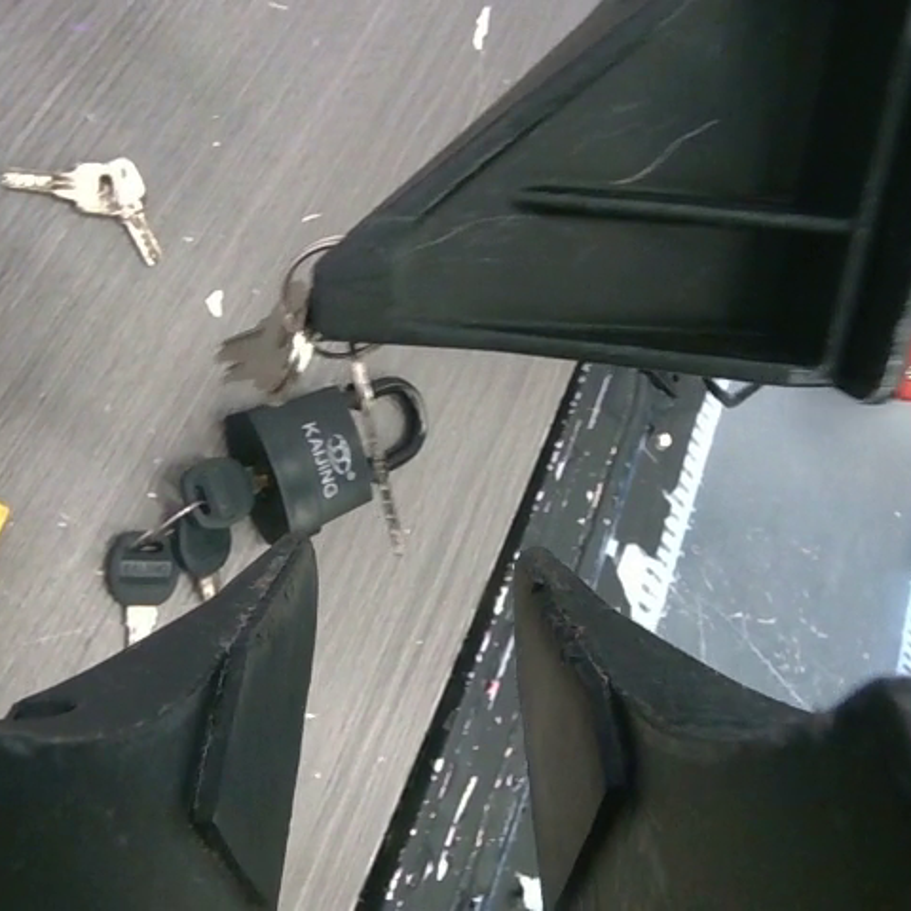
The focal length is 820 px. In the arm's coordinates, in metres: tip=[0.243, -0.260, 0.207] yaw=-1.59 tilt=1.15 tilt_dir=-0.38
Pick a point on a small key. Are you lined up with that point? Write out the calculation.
Small key: at (219, 484)
Spot straight below the gripper: (95, 571)
Gap right in the image ≈ 0.038 m
Gap up in the image ≈ 0.033 m
Image right, in the arm's axes = (cos(yaw), sin(yaw)) = (cos(-1.59), sin(-1.59)) = (-0.019, -1.000)
Image up, in the arm's axes = (-sin(yaw), cos(yaw)) = (1.000, -0.019)
Move = gap right × image right + gap up × image up = 0.038 × (-0.019, -1.000) + 0.033 × (1.000, -0.019) = (0.032, -0.039) m
New position = tip + move = (0.243, -0.260) + (0.032, -0.039) = (0.275, -0.299) m
Distance to move = √(0.032² + (-0.039)²) = 0.050 m
Lined up (within 0.02 m)? 0.050 ≥ 0.02, so no
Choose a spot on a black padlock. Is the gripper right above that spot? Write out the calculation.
Black padlock: at (297, 437)
Spot straight below the gripper: (95, 571)
Gap right in the image ≈ 0.067 m
Gap up in the image ≈ 0.053 m
Image right, in the arm's axes = (cos(yaw), sin(yaw)) = (cos(-1.59), sin(-1.59)) = (-0.019, -1.000)
Image up, in the arm's axes = (-sin(yaw), cos(yaw)) = (1.000, -0.019)
Move = gap right × image right + gap up × image up = 0.067 × (-0.019, -1.000) + 0.053 × (1.000, -0.019) = (0.052, -0.068) m
New position = tip + move = (0.243, -0.260) + (0.052, -0.068) = (0.295, -0.328) m
Distance to move = √(0.052² + (-0.068)²) = 0.086 m
Lined up (within 0.02 m)? 0.086 ≥ 0.02, so no
